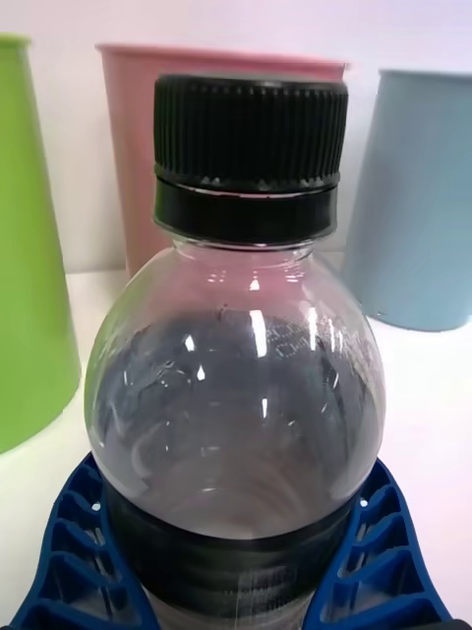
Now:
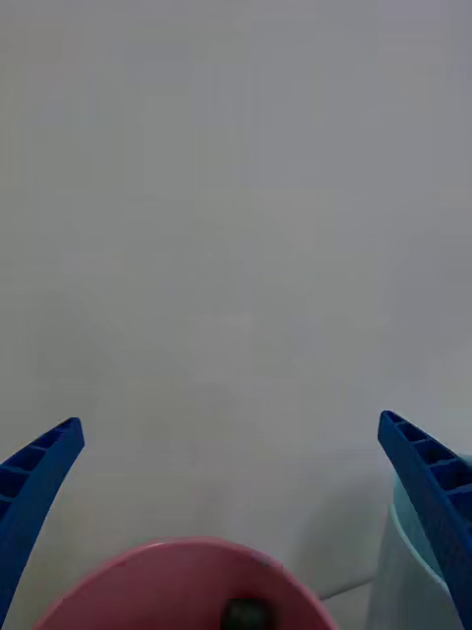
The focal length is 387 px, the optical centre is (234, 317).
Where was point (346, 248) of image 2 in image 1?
out of view
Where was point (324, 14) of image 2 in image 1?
out of view
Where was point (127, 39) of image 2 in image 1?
out of view
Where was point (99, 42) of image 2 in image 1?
out of view
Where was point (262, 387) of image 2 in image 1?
out of view
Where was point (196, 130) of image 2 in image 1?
out of view
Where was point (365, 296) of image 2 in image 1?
out of view
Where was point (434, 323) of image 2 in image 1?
out of view
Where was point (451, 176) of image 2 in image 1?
out of view
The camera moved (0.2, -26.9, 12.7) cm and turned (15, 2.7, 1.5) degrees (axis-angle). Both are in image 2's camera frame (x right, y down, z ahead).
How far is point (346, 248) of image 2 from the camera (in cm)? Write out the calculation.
Match in image 1: out of view, so can't triangulate
Depth by eye ≈ 29.8 cm
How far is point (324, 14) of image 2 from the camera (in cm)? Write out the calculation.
Match in image 1: out of view, so can't triangulate
Depth by eye ≈ 26.1 cm
